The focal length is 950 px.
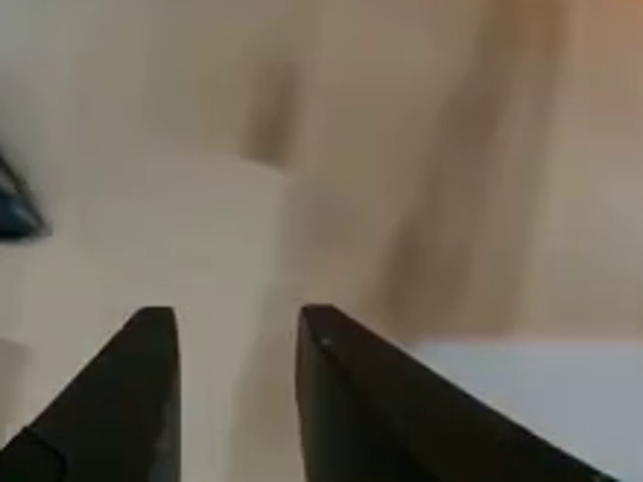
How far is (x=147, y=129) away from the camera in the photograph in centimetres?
18.2

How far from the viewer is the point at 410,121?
197 mm

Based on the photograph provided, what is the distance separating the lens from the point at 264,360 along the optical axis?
0.201 m

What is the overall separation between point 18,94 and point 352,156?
0.067 m

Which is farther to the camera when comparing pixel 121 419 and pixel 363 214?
pixel 363 214

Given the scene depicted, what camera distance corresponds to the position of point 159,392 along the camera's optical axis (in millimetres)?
84

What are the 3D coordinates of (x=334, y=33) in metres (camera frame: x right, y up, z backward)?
(0.002, 0.041, -0.188)

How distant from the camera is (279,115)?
0.619 feet

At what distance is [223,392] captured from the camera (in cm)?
20.0

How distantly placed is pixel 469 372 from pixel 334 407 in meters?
0.121

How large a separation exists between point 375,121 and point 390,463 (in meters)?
0.120

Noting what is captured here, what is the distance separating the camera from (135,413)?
79 millimetres

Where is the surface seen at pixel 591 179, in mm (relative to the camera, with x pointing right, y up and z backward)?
(56, 13, -212)

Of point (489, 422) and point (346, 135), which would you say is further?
point (346, 135)

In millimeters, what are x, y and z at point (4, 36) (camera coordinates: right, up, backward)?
(-59, 38, -169)

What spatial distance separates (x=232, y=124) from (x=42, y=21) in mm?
42

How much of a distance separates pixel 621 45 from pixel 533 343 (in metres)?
0.065

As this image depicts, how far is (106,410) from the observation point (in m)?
0.079

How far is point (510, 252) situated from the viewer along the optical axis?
0.211 meters

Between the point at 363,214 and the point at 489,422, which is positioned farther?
the point at 363,214

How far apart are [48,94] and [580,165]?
0.112 meters
